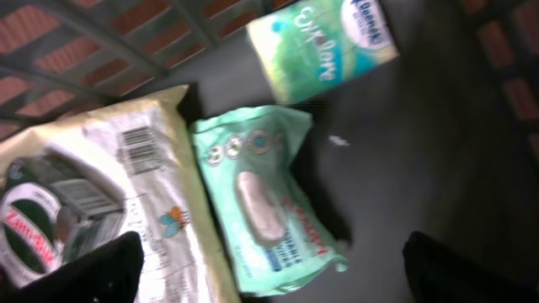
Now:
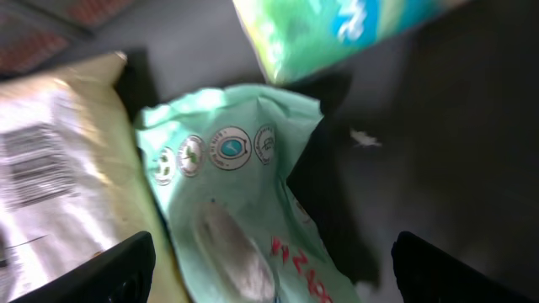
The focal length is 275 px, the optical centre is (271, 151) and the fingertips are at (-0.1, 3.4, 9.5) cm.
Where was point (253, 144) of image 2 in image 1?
[271, 140]
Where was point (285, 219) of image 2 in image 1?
[290, 187]
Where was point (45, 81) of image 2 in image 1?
[146, 101]
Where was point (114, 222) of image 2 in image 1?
[182, 189]
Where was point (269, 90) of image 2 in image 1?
[280, 108]
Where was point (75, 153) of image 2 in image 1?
[162, 145]
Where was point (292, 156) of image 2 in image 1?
[293, 149]
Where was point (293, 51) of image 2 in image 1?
[295, 86]
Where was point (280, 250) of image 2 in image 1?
[288, 203]
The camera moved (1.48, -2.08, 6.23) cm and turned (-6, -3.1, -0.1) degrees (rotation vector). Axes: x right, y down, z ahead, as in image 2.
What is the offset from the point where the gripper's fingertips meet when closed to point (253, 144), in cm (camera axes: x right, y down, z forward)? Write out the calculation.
Same point in image 1: (271, 140)
Lens distortion: small
Corrected for the turn = (271, 140) rotated by (6, 3.1, 0.1) degrees = (286, 111)
Disparity in x = 286 - 253 = 33 px
Pixels from centre = 286 - 271 = 15 px
Depth = (focal length · move right - pixels from centre · move ahead) / disparity = (275 · 1.48 - 15 · 6.23) / 33 = (407 - 93.45) / 33 = 313.55 / 33 = 9.5 cm
Right of the camera = (x - centre x) · depth / focal length = (253 - 271) · 9.5 / 275 = -0.6 cm
Down from the camera = (y - centre y) · depth / focal length = (144 - 151) · 9.5 / 275 = -0.2 cm
From the fingertips = (right, down, depth) - fingertips = (-0.6, -0.2, 9.5) - (-0.1, 3.4, 9.5) = (-0.5, -3.6, 0.0) cm
Is that point where the fingertips would close? no
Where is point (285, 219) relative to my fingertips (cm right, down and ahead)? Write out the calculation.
Same point in image 1: (290, 187)
Lens distortion: small
Corrected for the turn = (290, 187) rotated by (6, 3.1, 0.1) degrees = (305, 158)
Disparity in y = 158 - 219 = -61 px
Pixels from centre = 158 - 151 = 7 px
Depth = (focal length · move down - pixels from centre · move ahead) / disparity = (275 · (-2.08) - 7 · 6.23) / (-61) = (-572 - 43.61) / (-61) = -615.61 / (-61) = 10.1 cm
Right of the camera = (x - centre x) · depth / focal length = (285 - 271) · 10.1 / 275 = 0.5 cm
Down from the camera = (y - centre y) · depth / focal length = (219 - 151) · 10.1 / 275 = 2.5 cm
From the fingertips = (right, down, depth) - fingertips = (0.5, 2.5, 10.1) - (-0.1, 3.4, 9.5) = (0.6, -0.9, 0.6) cm
Is that point where the fingertips would close? maybe
